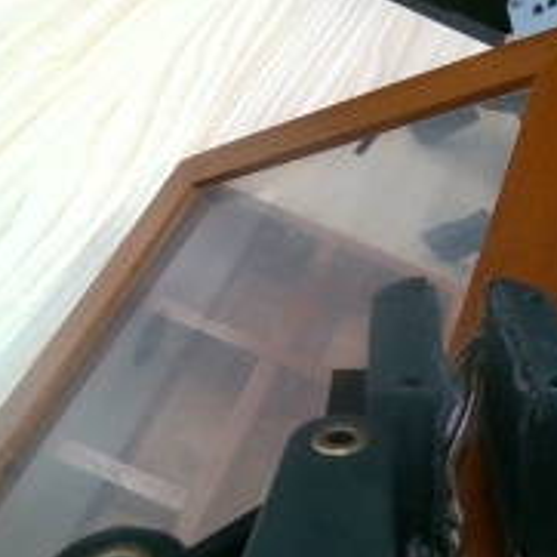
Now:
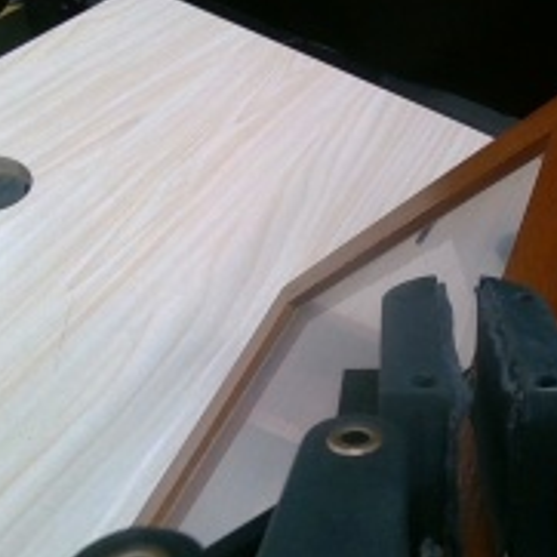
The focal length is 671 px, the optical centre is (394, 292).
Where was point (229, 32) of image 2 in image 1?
out of view
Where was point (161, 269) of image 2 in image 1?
[35, 146]
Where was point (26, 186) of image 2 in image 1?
out of view
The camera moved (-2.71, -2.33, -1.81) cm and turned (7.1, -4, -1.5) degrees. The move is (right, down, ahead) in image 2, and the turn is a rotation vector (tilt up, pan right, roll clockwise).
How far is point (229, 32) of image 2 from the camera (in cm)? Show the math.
Same point in image 1: out of view, so can't triangulate
Depth by eye ≈ 54.5 cm
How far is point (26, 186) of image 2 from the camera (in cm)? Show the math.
Same point in image 1: out of view, so can't triangulate
Depth by eye ≈ 40.2 cm
